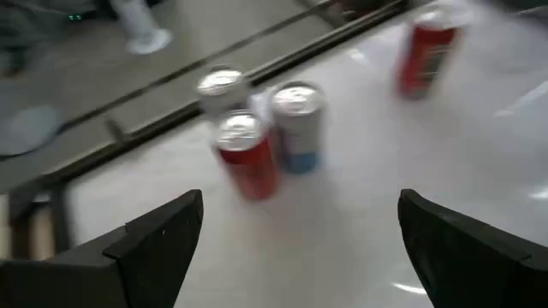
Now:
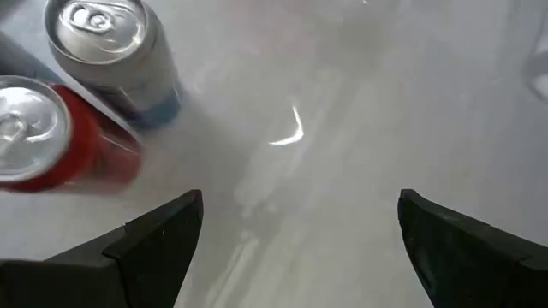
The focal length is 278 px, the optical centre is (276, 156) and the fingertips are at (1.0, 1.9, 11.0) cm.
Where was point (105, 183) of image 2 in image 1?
[253, 186]
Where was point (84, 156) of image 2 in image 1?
[257, 155]
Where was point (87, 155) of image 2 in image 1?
[259, 156]
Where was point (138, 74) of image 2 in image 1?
[303, 126]
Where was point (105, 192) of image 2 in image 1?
[247, 198]
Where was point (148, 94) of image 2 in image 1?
[303, 142]
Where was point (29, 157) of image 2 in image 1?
[239, 144]
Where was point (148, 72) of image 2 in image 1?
[310, 126]
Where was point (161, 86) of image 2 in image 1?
[312, 141]
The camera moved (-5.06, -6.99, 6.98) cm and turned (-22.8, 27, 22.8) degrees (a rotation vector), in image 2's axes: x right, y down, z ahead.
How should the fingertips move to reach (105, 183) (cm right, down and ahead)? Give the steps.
In image 1: (253, 186)
Lens distortion: small
Without the rotation = (253, 186) rotated by (22.8, -27, -22.8) degrees = (96, 108)
Disparity in y = 108 - 183 = -75 px
Pixels from centre = 108 - 156 = -48 px
Depth = (focal length * move down - pixels from centre * move ahead) / disparity = (278 * (-6.99) - (-48) * 6.98) / (-75) = (-1943.22 - (-335.04)) / (-75) = -1608.18 / (-75) = 21.4 cm
Right of the camera = (x - centre x) * depth / focal length = (105 - 276) * 21.4 / 278 = -13.2 cm
Down from the camera = (y - centre y) * depth / focal length = (183 - 156) * 21.4 / 278 = 2.1 cm
Offset = (right, down, depth) - fingertips = (-13.2, 2.1, 21.4) - (1.0, 1.9, 11.0) = (-14.2, 0.2, 10.4) cm
Between the fingers? no
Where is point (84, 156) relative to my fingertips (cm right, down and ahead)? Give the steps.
In image 1: (257, 155)
Lens distortion: small
Without the rotation = (257, 155) rotated by (22.8, -27, -22.8) degrees = (79, 70)
Disparity in y = 70 - 156 = -86 px
Pixels from centre = 70 - 156 = -86 px
Depth = (focal length * move down - pixels from centre * move ahead) / disparity = (278 * (-6.99) - (-86) * 6.98) / (-86) = (-1943.22 - (-600.28)) / (-86) = -1342.94 / (-86) = 15.6 cm
Right of the camera = (x - centre x) * depth / focal length = (84 - 276) * 15.6 / 278 = -10.8 cm
Down from the camera = (y - centre y) * depth / focal length = (156 - 156) * 15.6 / 278 = 0.0 cm
Offset = (right, down, depth) - fingertips = (-10.8, 0.0, 15.6) - (1.0, 1.9, 11.0) = (-11.8, -1.9, 4.6) cm
Between the fingers? no
